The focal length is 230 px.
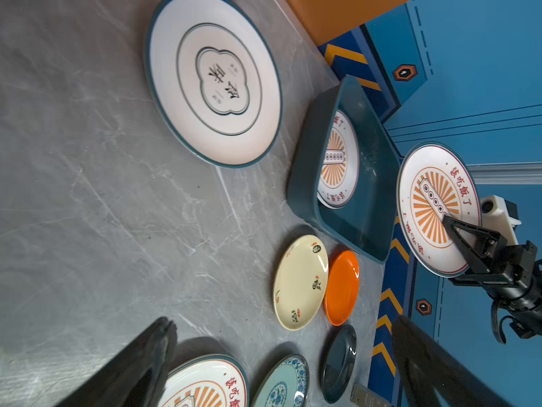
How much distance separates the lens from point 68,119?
192mm

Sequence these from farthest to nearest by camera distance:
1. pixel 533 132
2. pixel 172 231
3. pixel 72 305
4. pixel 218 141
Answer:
pixel 533 132 → pixel 218 141 → pixel 172 231 → pixel 72 305

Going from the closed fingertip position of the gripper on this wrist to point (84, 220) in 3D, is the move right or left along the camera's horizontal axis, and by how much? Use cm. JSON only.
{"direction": "left", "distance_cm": 16.2}

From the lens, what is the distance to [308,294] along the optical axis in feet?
1.417

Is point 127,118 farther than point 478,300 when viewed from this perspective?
No

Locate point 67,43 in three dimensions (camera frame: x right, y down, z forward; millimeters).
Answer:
(-162, -120, 189)

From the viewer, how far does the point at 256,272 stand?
341 mm

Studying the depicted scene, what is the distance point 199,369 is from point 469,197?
444 mm

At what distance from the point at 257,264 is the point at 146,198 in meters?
0.175

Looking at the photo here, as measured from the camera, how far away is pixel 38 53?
178 millimetres

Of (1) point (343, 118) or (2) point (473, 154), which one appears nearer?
(1) point (343, 118)

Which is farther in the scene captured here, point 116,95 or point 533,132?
point 533,132

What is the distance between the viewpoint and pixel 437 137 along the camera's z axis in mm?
607

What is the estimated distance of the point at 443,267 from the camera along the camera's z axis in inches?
12.08

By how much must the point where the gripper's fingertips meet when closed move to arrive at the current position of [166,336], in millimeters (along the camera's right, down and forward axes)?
(-43, -3, -7)

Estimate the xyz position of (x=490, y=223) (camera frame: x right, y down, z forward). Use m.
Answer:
(0.351, 0.030, 0.346)

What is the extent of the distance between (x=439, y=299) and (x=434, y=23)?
2.263 feet

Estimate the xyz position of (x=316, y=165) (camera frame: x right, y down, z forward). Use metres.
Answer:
(0.065, -0.050, 0.320)

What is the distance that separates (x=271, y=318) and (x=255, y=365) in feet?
0.213

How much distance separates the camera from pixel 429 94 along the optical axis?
481mm

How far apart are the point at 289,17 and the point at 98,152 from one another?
0.344 m

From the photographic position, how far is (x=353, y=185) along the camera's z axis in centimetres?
47.6

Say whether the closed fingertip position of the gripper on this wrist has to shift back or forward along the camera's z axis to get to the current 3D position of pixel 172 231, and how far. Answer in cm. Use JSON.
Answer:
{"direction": "forward", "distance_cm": 15.9}

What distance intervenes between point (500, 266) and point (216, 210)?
1.241ft

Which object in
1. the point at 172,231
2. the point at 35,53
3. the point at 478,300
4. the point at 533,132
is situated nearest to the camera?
the point at 35,53

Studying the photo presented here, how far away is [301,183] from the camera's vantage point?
338 mm

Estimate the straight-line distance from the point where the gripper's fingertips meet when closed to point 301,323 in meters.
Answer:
0.345
